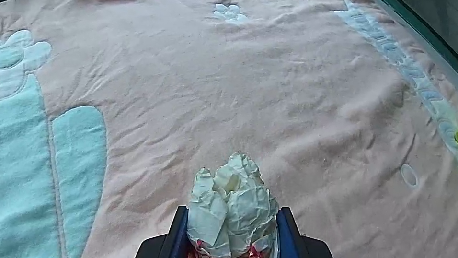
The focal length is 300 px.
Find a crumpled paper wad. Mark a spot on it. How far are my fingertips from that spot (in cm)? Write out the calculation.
Where the fingertips would meet: pixel (230, 218), depth ≈ 13.1 cm
Crumpled paper wad: pixel (232, 222), depth ≈ 10.6 cm
Forward = object depth - fingertip depth = 10.6 - 13.1 = -2.5 cm
Right of the fingertips ≈ 0.1 cm
Down from the fingertips ≈ -0.5 cm
Straight-line distance = sqrt(forward^2 + right^2 + down^2) = sqrt((-2.5)^2 + 0.1^2 + (-0.5)^2) = 2.6 cm
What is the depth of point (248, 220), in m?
0.107
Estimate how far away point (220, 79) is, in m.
0.262
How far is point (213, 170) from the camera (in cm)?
21.0
